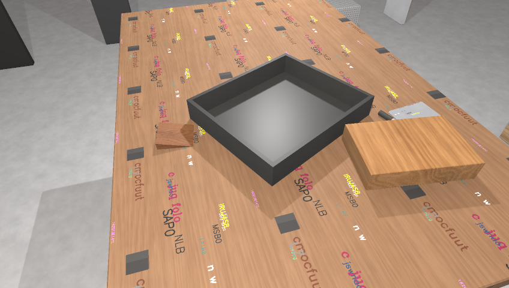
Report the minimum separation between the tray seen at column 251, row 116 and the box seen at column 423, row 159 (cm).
0.7 cm
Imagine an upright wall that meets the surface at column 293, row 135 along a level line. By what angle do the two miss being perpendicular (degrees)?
0°
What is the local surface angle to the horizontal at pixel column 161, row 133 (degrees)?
12°
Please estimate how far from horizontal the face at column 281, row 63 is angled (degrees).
90°
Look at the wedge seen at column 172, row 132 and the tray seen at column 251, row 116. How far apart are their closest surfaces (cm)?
0.5 cm
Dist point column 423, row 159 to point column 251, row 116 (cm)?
30.4 cm
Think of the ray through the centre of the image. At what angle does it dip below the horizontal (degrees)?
43°
